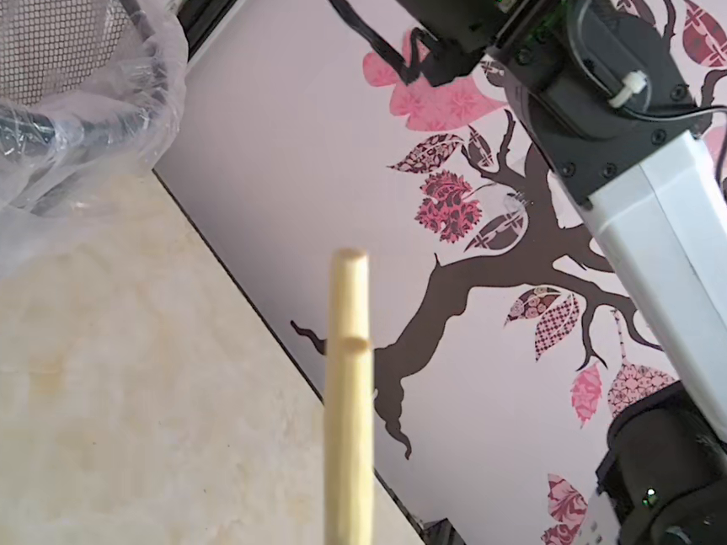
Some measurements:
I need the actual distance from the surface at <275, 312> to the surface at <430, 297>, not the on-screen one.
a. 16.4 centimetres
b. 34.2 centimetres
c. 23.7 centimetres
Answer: c
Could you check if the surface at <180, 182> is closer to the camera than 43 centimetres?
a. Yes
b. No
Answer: b
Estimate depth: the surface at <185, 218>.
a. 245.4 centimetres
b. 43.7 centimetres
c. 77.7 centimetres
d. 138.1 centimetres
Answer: c
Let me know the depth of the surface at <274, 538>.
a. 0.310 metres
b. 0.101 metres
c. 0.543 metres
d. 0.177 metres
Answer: c
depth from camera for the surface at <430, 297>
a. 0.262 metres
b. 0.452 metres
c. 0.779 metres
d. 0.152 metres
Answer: c
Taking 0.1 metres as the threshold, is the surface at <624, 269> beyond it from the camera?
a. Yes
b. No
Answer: a
